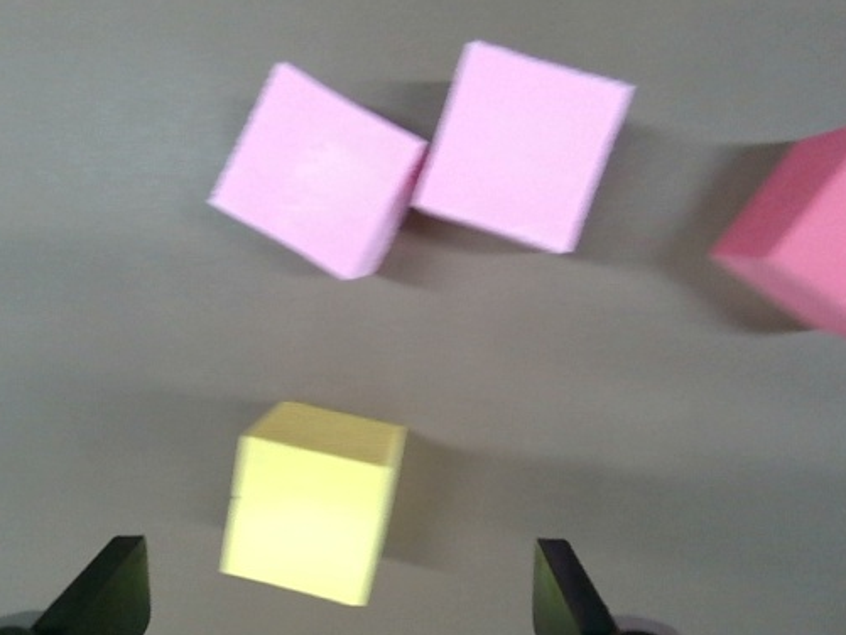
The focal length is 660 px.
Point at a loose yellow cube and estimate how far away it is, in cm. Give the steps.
Position in the image: (311, 502)
Opposite edges: (288, 588), (329, 411)
Size in the image = √((329 - 288)² + (588 - 411)²) = 182 px
Actual size ≈ 8.1 cm
Depth = focal length · actual size / size in the image = 660 · 8.1 / 182 = 29.4 cm
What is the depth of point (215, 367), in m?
0.33
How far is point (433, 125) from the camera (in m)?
0.30
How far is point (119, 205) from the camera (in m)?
0.33
